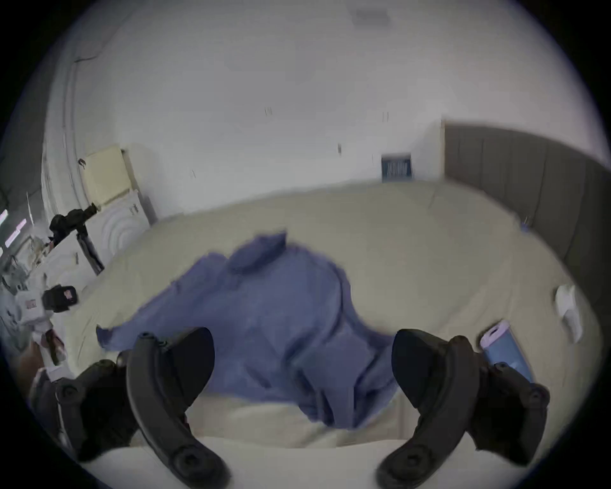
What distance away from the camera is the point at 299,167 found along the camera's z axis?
3.151ft

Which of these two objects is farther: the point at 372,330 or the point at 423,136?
the point at 423,136

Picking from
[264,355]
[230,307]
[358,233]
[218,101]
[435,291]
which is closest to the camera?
[264,355]

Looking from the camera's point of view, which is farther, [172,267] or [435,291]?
[172,267]

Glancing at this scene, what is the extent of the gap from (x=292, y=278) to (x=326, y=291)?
0.289 ft

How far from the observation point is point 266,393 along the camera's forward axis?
7.80 inches

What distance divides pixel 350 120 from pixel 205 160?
0.896 meters

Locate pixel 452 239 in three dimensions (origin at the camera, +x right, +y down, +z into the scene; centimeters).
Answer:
(41.3, -1.4, 40.0)

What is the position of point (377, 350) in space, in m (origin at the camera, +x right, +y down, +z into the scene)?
(0.107, 0.157, 0.227)

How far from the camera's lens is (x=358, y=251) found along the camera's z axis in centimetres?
46.7

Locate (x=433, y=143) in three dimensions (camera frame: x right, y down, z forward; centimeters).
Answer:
(73.3, -58.1, 75.9)

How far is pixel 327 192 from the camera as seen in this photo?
3.131 feet

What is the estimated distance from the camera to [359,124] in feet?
2.616

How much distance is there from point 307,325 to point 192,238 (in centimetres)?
75.4

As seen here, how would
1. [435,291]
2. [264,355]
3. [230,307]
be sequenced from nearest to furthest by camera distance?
[264,355], [435,291], [230,307]

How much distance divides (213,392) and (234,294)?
0.733 ft

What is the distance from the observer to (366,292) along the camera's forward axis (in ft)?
1.106

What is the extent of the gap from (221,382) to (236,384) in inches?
1.12

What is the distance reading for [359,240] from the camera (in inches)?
20.19

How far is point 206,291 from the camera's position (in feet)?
1.321

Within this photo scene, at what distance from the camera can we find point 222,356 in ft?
0.837

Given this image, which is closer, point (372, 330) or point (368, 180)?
point (372, 330)

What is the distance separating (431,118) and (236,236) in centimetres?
120.6
